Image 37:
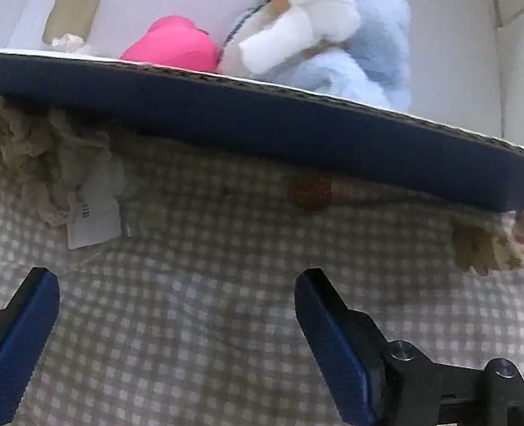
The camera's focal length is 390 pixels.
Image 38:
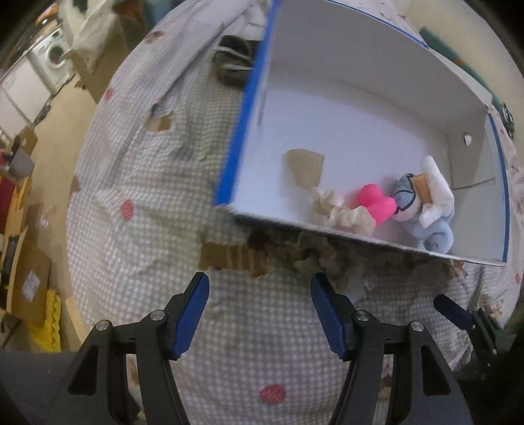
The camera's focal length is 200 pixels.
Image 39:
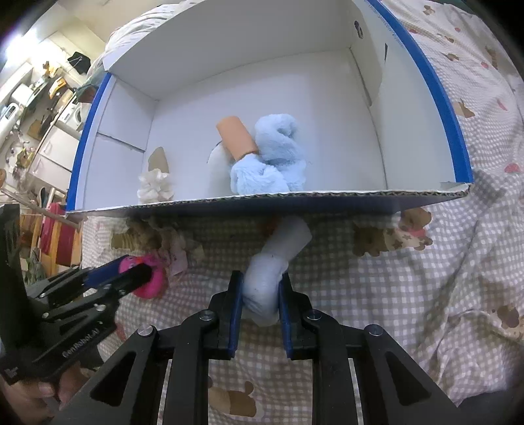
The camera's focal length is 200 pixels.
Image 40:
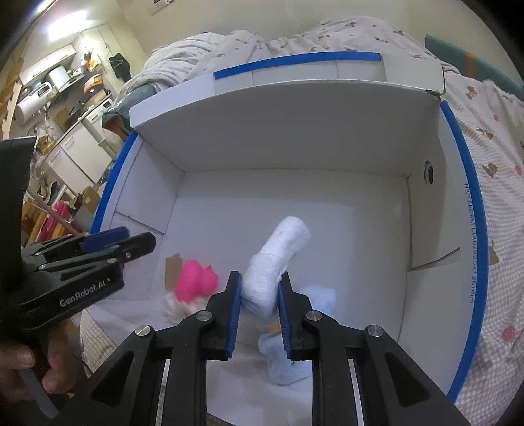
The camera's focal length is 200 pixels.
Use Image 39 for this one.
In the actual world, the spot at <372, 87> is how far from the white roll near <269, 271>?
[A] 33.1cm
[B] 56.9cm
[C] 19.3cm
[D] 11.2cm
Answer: [C] 19.3cm
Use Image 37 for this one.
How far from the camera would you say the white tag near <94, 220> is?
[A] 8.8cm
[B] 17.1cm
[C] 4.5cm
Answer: [B] 17.1cm
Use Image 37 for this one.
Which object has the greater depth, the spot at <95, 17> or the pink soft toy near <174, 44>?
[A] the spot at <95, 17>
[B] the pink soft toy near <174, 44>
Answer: [A] the spot at <95, 17>
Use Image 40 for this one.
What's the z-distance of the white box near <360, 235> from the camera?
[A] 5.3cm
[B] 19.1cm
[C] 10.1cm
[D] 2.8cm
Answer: [B] 19.1cm
